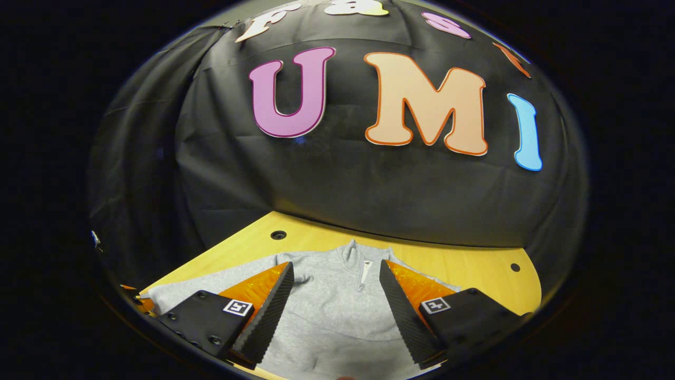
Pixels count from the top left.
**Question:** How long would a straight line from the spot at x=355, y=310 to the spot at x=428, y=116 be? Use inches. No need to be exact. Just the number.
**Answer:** 22

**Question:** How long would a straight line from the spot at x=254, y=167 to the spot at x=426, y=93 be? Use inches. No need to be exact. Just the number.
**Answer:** 24

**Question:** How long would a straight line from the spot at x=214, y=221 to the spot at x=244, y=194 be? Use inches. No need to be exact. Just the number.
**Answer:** 10

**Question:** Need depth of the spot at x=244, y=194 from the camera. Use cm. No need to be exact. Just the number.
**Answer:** 62

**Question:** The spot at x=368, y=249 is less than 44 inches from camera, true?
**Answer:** yes

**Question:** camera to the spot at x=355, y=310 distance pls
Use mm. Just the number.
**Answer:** 278

